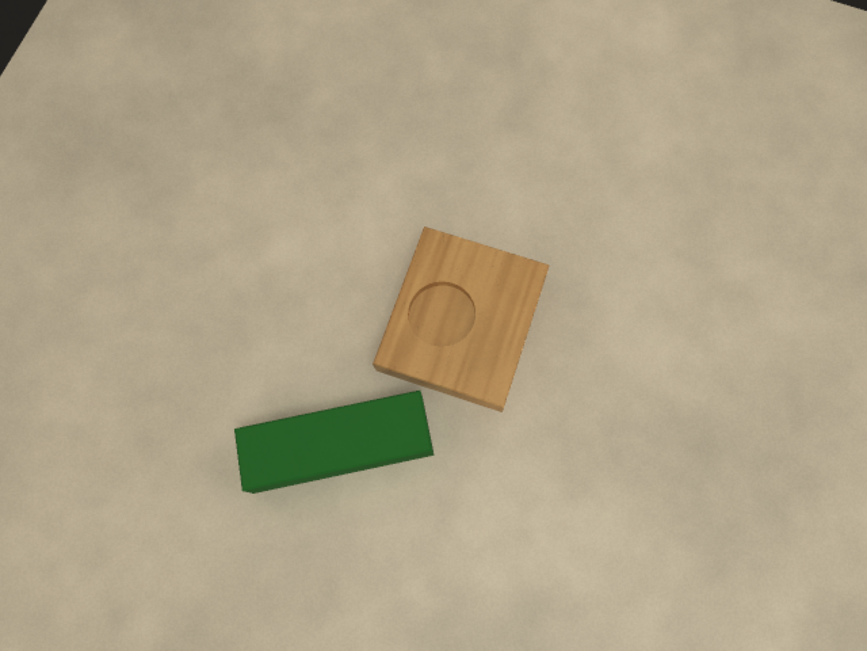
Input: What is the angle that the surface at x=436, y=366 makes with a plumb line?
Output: 90°.
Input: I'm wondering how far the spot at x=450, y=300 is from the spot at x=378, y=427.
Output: 60 mm.
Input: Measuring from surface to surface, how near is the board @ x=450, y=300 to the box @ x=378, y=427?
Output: 4 mm.
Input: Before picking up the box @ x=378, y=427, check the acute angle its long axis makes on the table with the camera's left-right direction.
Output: 11°.
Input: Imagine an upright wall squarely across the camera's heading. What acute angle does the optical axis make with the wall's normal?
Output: 74°.
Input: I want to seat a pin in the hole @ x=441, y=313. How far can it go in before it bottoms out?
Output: 5 mm.
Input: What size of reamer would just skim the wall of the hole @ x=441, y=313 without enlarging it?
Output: 27 mm.
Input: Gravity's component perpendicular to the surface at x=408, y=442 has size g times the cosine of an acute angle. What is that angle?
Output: 0°.
